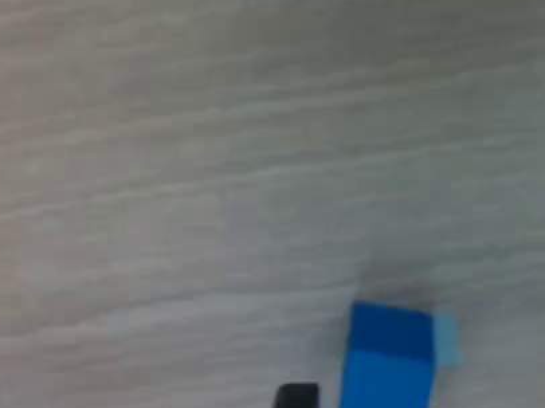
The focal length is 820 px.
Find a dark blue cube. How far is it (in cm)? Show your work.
Position in the image: (388, 380)
Endpoints: (346, 363), (434, 375)
Size in the image = √((434 - 346)² + (375 - 363)²) = 89 px
True size ≈ 2.5 cm
Distance from the camera = focal length × true size / size in the image = 820 × 2.5 / 89 = 23.0 cm
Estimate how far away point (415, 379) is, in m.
0.232
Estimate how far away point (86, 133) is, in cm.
24.3
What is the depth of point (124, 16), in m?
0.232
